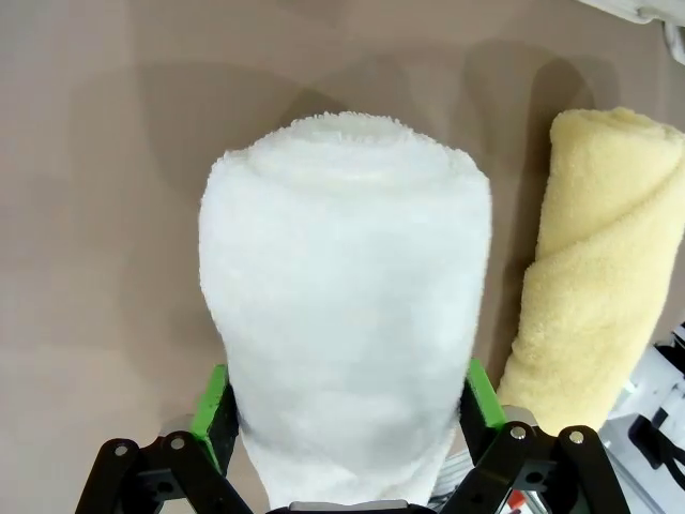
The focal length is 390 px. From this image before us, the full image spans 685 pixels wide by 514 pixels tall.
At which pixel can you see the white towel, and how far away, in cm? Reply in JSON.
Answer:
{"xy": [345, 322], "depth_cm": 8.5}

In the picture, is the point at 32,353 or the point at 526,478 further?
the point at 32,353

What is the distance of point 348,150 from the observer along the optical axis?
84mm

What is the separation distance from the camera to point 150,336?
14.9 cm

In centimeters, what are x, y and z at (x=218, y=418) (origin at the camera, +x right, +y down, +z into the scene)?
(-3.7, 4.7, 10.7)

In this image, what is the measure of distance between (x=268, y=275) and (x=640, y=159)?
152mm

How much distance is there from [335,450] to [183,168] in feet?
0.34

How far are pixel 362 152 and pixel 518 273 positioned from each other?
156 mm

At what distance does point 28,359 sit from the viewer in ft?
0.43

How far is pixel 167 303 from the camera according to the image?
0.478ft

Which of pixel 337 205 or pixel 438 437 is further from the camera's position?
pixel 438 437

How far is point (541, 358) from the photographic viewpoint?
0.18 meters

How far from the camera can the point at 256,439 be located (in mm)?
114

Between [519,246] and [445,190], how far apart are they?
137mm

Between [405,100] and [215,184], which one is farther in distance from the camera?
[405,100]

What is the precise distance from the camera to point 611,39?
154 millimetres

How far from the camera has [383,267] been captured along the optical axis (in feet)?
0.26

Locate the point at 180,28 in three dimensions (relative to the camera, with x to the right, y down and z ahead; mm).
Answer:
(-53, -77, 104)
